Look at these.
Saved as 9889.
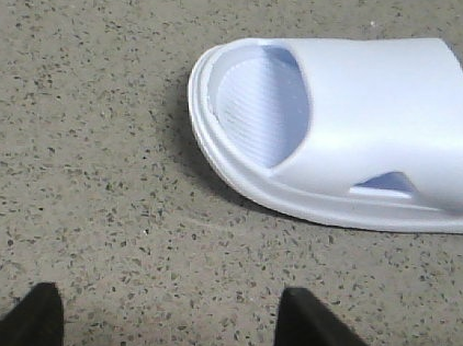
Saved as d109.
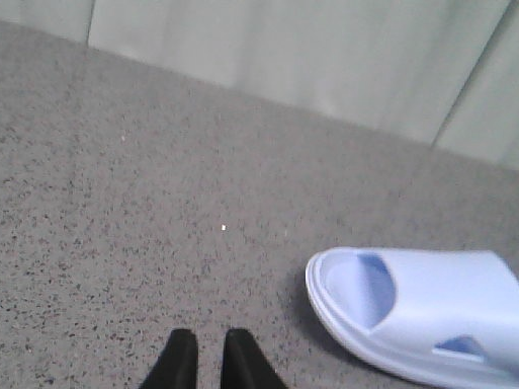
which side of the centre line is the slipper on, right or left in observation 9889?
Right.
